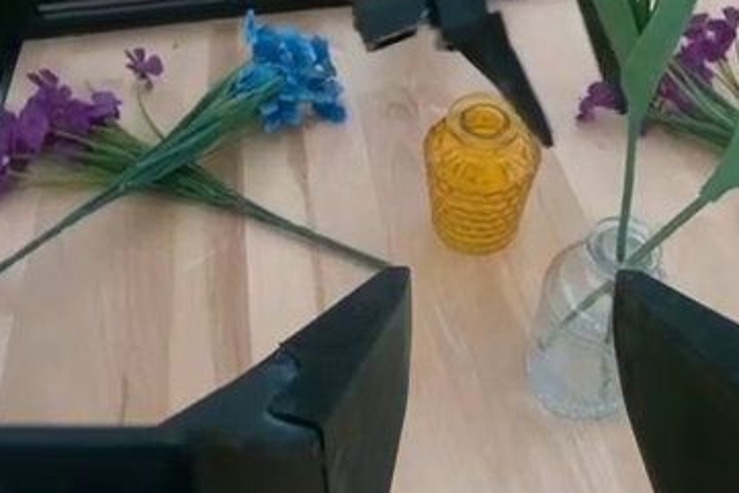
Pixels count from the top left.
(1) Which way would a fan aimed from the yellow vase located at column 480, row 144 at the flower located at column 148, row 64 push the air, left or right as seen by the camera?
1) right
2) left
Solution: 2
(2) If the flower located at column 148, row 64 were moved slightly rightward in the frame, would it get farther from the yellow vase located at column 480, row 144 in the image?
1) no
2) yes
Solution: 1
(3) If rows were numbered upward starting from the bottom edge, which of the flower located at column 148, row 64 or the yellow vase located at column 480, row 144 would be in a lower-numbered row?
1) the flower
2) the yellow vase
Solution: 2
